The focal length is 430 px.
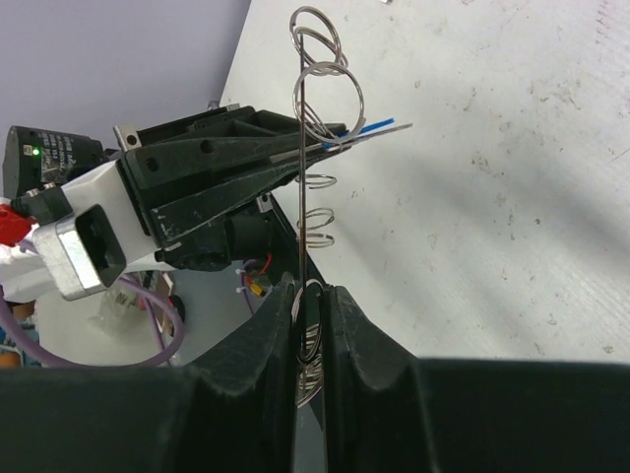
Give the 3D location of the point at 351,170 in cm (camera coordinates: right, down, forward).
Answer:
(4.0, -7.1, 46.3)

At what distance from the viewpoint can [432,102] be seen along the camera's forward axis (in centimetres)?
37.5

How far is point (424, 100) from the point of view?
38.1cm

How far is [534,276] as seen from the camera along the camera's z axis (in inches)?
12.15

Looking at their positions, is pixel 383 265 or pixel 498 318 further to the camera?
pixel 383 265

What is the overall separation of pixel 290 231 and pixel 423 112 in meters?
0.24

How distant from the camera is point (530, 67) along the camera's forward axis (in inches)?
12.01

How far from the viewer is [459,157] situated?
356mm

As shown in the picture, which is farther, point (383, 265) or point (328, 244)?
point (328, 244)

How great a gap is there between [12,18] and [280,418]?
2.159 ft

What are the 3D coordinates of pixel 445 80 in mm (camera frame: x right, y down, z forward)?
(112, -134, 363)

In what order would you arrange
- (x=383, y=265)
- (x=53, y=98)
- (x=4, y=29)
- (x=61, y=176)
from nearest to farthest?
1. (x=61, y=176)
2. (x=383, y=265)
3. (x=4, y=29)
4. (x=53, y=98)

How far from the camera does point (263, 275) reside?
0.60 metres

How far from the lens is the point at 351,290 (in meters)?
0.47

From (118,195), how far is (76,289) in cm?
5.9

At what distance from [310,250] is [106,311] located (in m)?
2.34

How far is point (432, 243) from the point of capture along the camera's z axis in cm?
38.0
